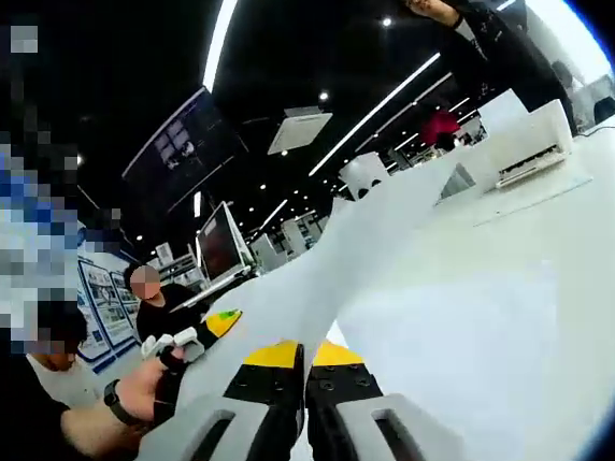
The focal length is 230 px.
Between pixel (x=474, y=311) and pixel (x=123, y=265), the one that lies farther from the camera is pixel (x=123, y=265).
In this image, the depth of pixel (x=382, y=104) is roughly 3.79 m.
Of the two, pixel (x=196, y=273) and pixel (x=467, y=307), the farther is pixel (x=196, y=273).
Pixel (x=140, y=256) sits 3.97 m from the camera.
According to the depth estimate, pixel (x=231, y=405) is 0.05 m from the camera.
